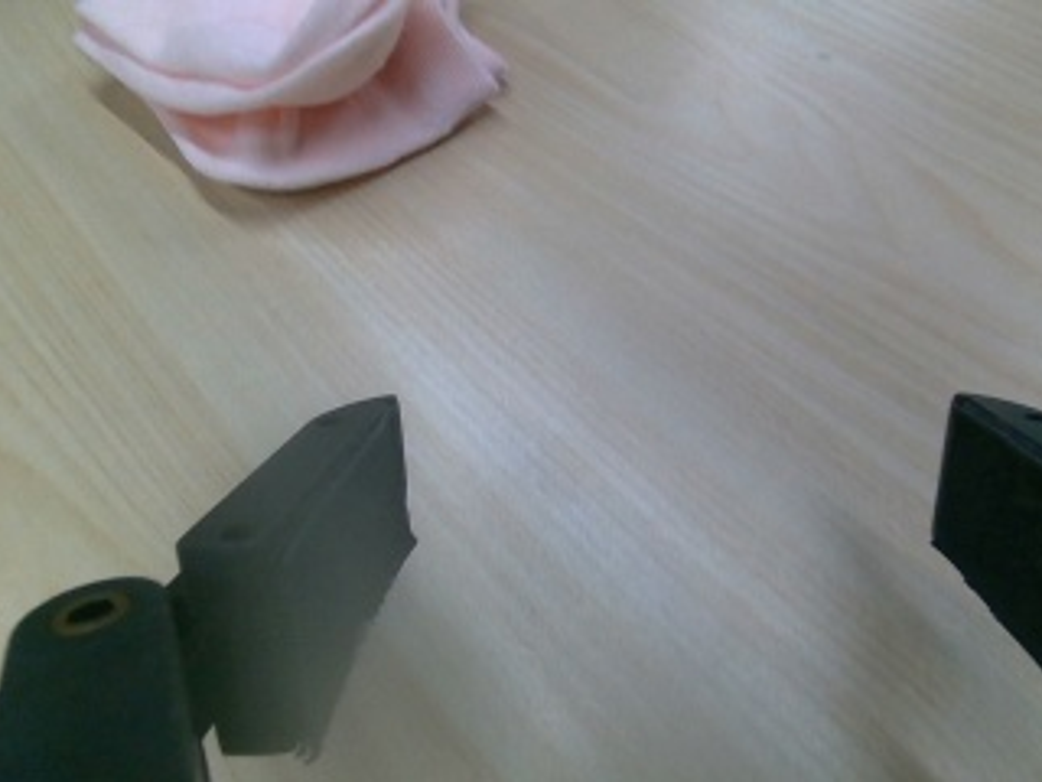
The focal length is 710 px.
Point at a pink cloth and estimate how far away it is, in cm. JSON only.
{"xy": [301, 89], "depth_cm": 14.7}
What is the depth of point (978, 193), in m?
0.162
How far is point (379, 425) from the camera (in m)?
0.086
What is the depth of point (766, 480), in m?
0.126
